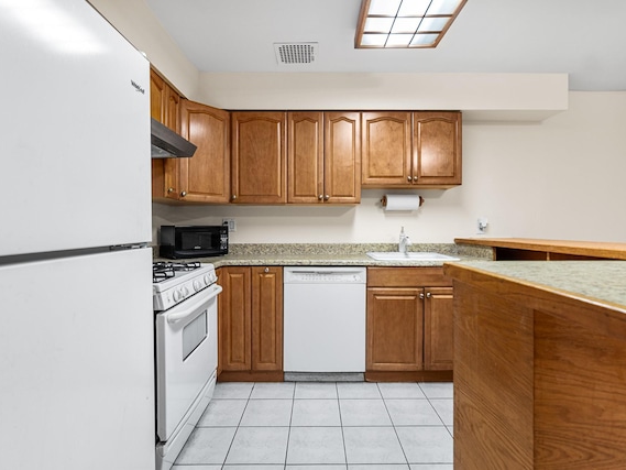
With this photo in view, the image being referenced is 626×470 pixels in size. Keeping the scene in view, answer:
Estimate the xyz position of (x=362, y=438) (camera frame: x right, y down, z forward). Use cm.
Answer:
(26, 106, 164)

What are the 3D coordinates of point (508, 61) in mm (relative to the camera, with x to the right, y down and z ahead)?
(1503, -1335, 2419)

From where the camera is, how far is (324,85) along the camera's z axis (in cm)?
254

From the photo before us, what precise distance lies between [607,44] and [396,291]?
2305 millimetres

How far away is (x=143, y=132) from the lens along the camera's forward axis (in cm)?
96

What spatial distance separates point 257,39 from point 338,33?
1.81ft

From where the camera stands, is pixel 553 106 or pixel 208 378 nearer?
pixel 208 378

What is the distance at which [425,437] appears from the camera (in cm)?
165

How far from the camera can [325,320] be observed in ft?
7.39

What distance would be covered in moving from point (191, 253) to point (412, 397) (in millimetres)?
1834

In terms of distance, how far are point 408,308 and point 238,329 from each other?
1233 millimetres

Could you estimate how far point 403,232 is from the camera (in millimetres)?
2794

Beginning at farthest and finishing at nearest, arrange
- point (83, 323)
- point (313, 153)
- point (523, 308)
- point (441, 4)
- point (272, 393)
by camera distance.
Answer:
point (313, 153) > point (272, 393) > point (441, 4) > point (83, 323) > point (523, 308)

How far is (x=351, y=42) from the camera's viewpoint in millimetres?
2164

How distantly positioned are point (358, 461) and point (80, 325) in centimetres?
138

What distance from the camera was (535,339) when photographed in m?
0.51

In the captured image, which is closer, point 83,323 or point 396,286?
point 83,323

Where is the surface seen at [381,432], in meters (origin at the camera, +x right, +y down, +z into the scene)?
(0.37, 1.06, 1.69)

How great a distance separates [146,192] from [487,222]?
2.85 m

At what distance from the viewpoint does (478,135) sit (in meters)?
2.89

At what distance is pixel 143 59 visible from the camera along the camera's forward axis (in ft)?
3.12

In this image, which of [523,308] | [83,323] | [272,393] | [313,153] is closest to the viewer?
[523,308]

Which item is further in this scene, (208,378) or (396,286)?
(396,286)
